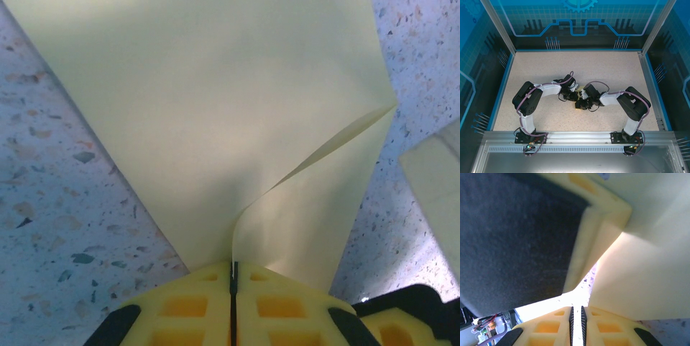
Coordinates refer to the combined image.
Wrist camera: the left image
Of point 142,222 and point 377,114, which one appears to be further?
point 377,114

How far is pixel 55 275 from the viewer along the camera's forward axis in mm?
70

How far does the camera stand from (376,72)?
10.2cm

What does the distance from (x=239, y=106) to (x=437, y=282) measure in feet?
0.56

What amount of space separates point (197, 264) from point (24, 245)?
1.79 inches

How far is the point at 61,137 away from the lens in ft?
0.21

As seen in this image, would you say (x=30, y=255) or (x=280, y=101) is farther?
(x=280, y=101)

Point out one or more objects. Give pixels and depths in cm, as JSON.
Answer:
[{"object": "speckled table", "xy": [65, 202], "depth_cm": 6.7}]

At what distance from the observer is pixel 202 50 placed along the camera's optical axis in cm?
7.2

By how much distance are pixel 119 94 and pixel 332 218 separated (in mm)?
87

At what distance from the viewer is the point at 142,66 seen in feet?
0.22

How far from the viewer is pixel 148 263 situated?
0.08 metres

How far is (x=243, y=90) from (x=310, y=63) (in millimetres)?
25

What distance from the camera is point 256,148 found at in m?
0.09

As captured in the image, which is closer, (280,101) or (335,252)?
(280,101)

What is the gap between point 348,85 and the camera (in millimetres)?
97

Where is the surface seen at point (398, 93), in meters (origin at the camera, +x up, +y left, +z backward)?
(0.031, -0.068, -0.111)

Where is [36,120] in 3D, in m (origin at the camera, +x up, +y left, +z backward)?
(0.011, 0.042, -0.060)
